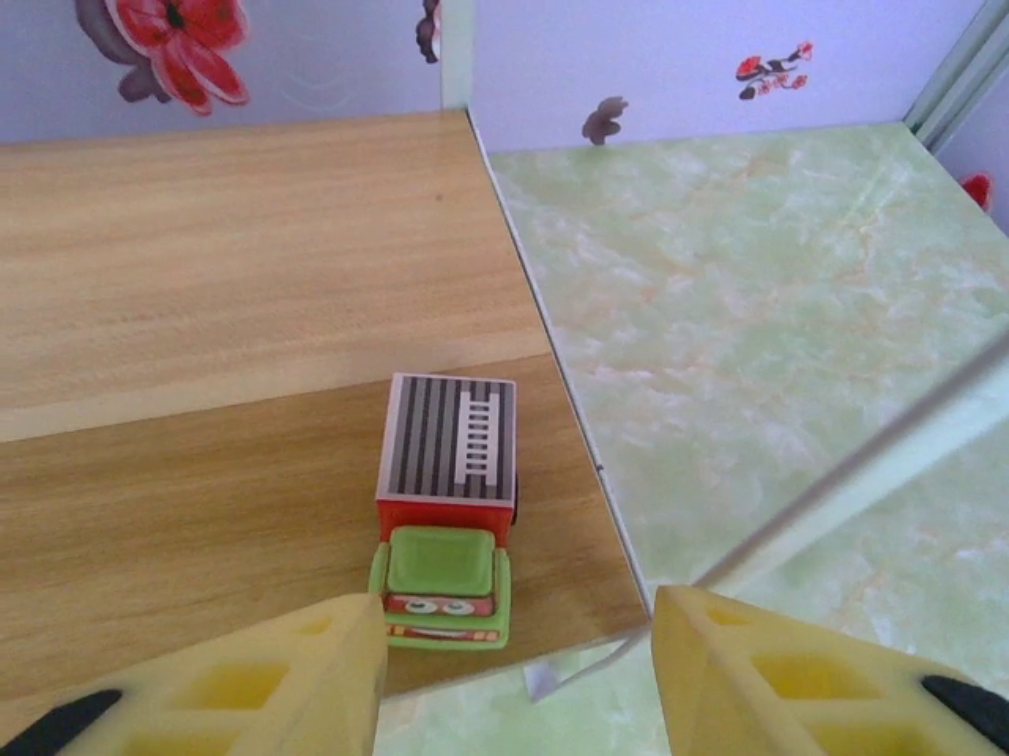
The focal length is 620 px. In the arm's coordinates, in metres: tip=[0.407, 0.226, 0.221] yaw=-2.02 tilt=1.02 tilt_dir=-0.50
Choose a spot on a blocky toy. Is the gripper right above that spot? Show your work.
Blocky toy: at (446, 496)
Spot straight below the gripper: (504, 669)
Offset right in the picture ≈ -0.013 m
Offset up in the picture ≈ 0.025 m
Picture right, in the arm's axes = (cos(yaw), sin(yaw)) = (cos(-2.02), sin(-2.02)) = (-0.434, -0.901)
Picture up, in the arm's axes = (-sin(yaw), cos(yaw)) = (0.901, -0.434)
Move = offset right * picture right + offset up * picture up = -0.013 * (-0.434, -0.901) + 0.025 * (0.901, -0.434) = (0.028, 0.001) m
Target = tip + move = (0.407, 0.226) + (0.028, 0.001) = (0.435, 0.227) m
Length of the move = sqrt(0.028^2 + 0.001^2) = 0.028 m
Lined up (within 0.02 m)? 0.028 >= 0.02, so no
